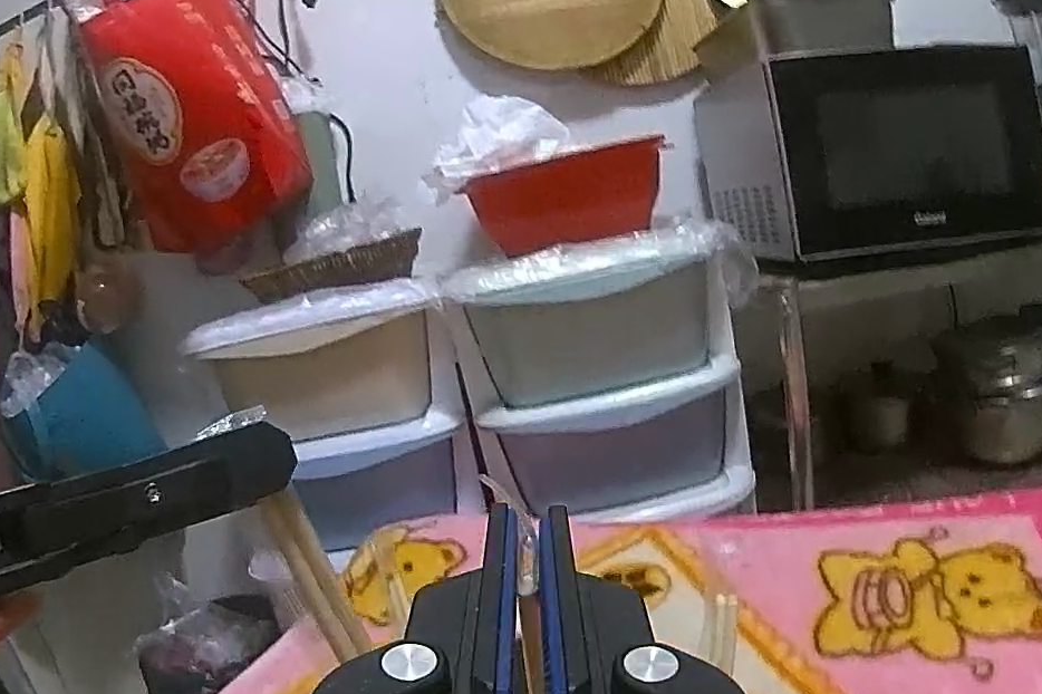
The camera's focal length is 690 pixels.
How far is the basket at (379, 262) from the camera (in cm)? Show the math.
True span ≈ 22.8 cm
Edge pixels: (255, 295), (417, 250)
Apparent span = √((417 − 255)² + (295 − 250)²) = 168 px
Distance = focal length × true span ÷ apparent span = 690 × 22.8 ÷ 168 = 93.6 cm
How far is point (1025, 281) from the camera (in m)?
1.201
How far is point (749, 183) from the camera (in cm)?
91.8
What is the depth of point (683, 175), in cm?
113.6
